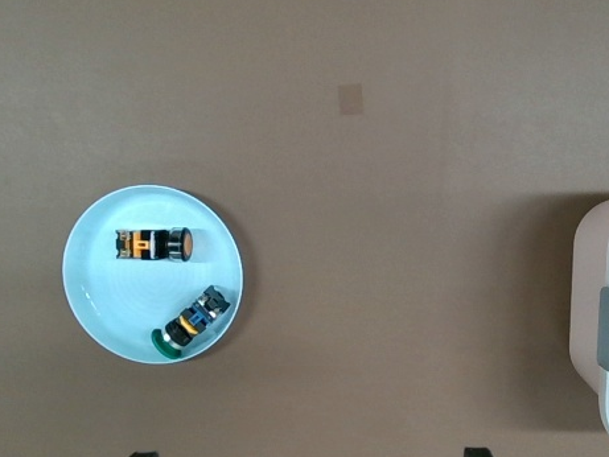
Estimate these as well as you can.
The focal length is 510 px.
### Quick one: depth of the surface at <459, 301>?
The surface at <459, 301> sits about 52.3 cm away.

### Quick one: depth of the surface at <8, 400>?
The surface at <8, 400> sits about 57.7 cm away.

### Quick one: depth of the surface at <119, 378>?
The surface at <119, 378> sits about 56.4 cm away.

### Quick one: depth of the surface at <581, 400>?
The surface at <581, 400> sits about 51.6 cm away.

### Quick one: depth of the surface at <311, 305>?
The surface at <311, 305> sits about 53.8 cm away.

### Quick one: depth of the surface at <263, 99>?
The surface at <263, 99> sits about 52.9 cm away.

